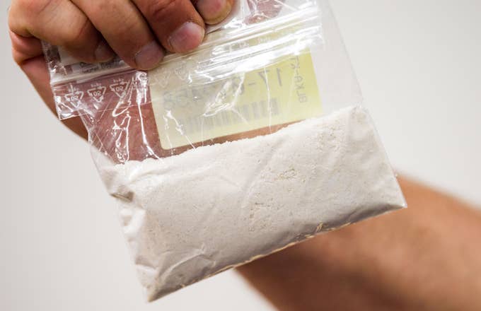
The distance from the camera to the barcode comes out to 21.6cm.
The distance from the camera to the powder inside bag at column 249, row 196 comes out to 20.6cm.
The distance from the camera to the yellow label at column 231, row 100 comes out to 21.7cm.
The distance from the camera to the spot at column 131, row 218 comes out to 21.4cm.
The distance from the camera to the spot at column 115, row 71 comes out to 22.4cm.
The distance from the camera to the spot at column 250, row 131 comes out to 21.6cm.
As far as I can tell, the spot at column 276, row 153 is 20.6cm from the camera.
